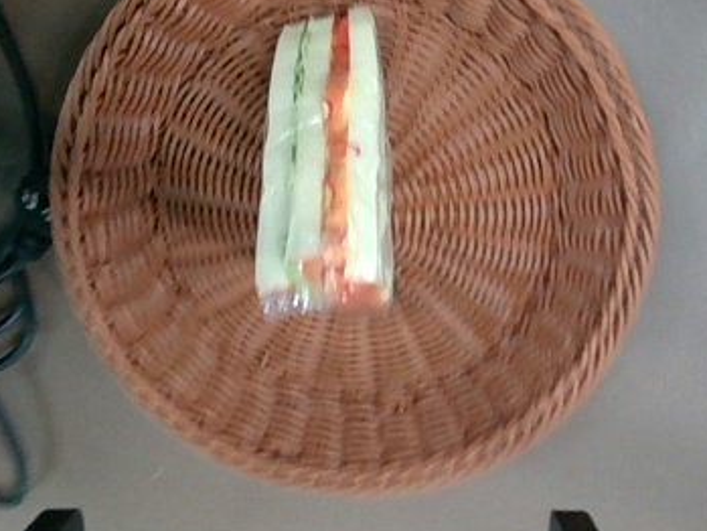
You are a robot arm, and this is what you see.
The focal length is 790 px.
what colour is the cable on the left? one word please black
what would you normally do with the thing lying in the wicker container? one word eating
How far does the camera sit from the sandwich at pixel (329, 169)? (Unit: cm) 32.9 centimetres
Which lies at the greater depth: the basket at pixel (539, 282) or the point at (264, 493)? the point at (264, 493)
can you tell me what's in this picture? a sandwich in clear plastic wrap sits in a round brown wicker basket on a grey surface, with a dark cable off to the left.
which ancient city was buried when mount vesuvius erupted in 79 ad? pompeii
